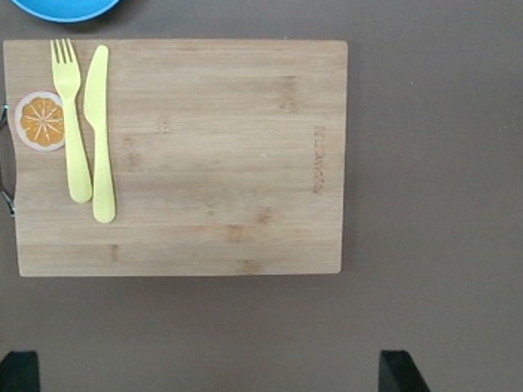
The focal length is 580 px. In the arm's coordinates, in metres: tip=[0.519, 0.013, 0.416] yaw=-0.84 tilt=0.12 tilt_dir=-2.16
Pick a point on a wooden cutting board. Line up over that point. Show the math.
Wooden cutting board: pixel (228, 128)
Where the gripper would land: (223, 125)
Gap right in the image ≈ 0.004 m
Gap up in the image ≈ -0.003 m
Image right, in the arm's axes = (cos(yaw), sin(yaw)) = (cos(-0.84), sin(-0.84)) = (0.667, -0.745)
Image up, in the arm's axes = (-sin(yaw), cos(yaw)) = (0.745, 0.667)
Move = gap right × image right + gap up × image up = 0.004 × (0.667, -0.745) + (-0.003) × (0.745, 0.667) = (0.000, -0.005) m
Target = tip + move = (0.519, 0.013) + (0.000, -0.005) = (0.519, 0.008) m
Distance to move = √(0.000² + (-0.005)²) = 0.005 m
Lined up to begin with (within 0.02 m)? 0.005 < 0.02, so yes
